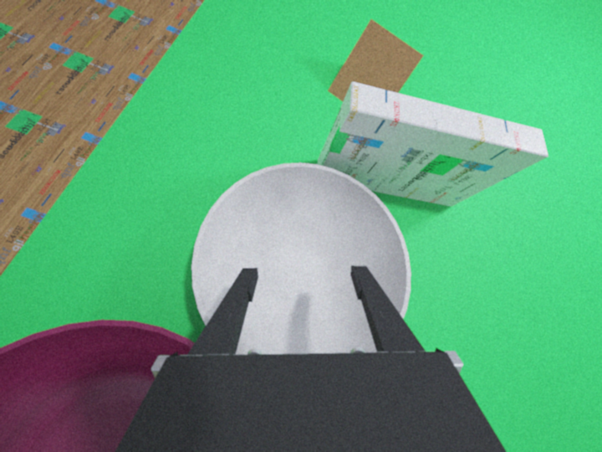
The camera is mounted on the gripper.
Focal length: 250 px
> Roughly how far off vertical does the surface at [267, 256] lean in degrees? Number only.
89
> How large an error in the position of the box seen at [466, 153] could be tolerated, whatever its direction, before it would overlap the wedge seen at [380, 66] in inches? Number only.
2.3
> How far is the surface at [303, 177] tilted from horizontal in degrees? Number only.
65
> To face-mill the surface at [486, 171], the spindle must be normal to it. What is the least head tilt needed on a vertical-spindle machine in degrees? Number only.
90
